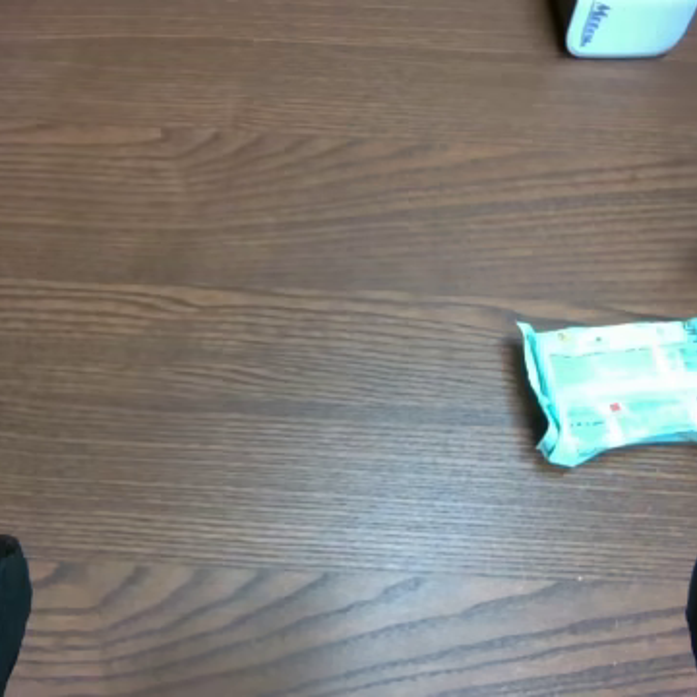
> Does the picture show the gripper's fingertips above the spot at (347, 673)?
Yes.
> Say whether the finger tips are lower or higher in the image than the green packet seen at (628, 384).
Lower.
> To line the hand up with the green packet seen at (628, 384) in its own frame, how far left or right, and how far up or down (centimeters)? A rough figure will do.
15 centimeters right, then 10 centimeters down.
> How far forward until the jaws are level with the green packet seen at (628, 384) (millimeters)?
Around 229 millimeters.
